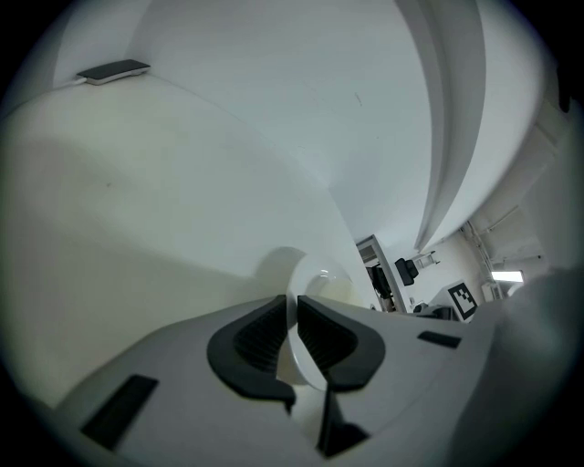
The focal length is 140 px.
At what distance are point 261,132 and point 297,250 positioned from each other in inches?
13.75

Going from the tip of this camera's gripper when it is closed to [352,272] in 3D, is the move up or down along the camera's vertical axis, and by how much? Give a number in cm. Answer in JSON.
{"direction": "down", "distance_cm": 5.3}

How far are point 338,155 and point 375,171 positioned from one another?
0.764 ft

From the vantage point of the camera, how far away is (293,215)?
24.5 cm

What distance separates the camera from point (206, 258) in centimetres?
10.4

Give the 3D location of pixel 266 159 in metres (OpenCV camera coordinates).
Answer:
(-0.052, -0.157, 0.284)

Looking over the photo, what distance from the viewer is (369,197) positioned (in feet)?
2.31

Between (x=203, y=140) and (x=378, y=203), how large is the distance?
0.92 m

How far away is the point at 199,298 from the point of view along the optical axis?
0.277ft

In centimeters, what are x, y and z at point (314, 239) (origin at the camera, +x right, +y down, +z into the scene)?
(4.5, 1.9, 25.8)

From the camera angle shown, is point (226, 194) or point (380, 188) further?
point (380, 188)

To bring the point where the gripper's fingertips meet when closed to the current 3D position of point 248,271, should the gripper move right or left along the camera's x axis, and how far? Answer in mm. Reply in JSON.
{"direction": "left", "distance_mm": 49}

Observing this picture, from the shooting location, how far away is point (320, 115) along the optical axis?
0.32m

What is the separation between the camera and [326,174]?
1.706ft

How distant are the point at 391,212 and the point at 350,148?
769 mm

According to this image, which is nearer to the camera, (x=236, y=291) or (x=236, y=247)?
(x=236, y=291)

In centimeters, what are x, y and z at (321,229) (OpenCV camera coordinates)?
(7.0, -0.1, 30.5)

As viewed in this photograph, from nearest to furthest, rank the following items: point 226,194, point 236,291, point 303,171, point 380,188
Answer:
point 236,291, point 226,194, point 303,171, point 380,188

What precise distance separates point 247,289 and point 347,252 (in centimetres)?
30.9

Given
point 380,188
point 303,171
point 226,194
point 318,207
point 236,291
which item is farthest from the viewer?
point 380,188

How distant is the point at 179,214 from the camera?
101 mm

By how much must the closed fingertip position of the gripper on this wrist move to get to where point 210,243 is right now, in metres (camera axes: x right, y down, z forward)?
(-0.080, -0.041, 0.003)

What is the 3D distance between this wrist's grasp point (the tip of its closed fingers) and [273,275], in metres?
0.05

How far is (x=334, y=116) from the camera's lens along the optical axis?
32.8 centimetres

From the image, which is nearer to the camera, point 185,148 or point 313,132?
point 185,148

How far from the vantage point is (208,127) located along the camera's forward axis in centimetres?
19.0

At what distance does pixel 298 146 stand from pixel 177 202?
1.323 ft
